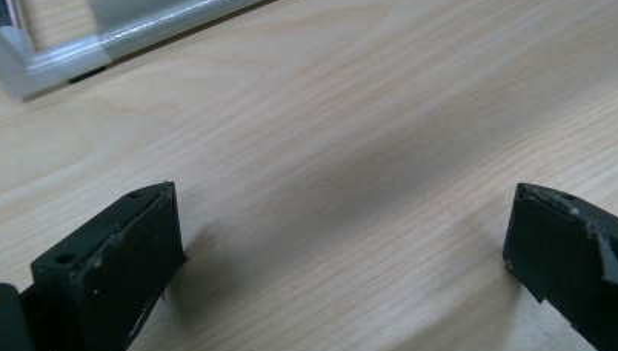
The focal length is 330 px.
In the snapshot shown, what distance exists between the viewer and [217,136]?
118 mm

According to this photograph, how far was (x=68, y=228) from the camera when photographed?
0.105 meters

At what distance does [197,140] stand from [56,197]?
0.048 meters

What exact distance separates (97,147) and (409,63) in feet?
0.390

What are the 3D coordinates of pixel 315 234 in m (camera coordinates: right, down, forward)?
(0.002, 0.018, 0.103)

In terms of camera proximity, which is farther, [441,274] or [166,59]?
[166,59]

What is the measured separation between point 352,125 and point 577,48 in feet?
0.325

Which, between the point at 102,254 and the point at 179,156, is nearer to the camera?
the point at 102,254

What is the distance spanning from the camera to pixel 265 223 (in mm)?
105

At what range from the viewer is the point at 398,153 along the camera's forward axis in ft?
0.375

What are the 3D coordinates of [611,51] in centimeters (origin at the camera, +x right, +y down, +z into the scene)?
(12.1, -4.9, 13.1)

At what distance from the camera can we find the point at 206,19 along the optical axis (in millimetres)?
134

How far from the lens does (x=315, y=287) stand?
0.097 metres

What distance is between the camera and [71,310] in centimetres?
5.3

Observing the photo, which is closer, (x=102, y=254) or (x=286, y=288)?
(x=102, y=254)

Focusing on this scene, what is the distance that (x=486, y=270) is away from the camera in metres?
0.098

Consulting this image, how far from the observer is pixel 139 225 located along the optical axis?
2.66 inches

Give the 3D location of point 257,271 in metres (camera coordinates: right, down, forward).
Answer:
(-0.015, 0.029, 0.099)

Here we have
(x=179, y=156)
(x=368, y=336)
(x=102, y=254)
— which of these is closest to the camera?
(x=102, y=254)

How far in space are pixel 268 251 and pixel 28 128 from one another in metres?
0.099

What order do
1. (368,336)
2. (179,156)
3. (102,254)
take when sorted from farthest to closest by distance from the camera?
(179,156), (368,336), (102,254)

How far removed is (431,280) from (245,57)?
105mm

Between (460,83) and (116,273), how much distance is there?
125 millimetres
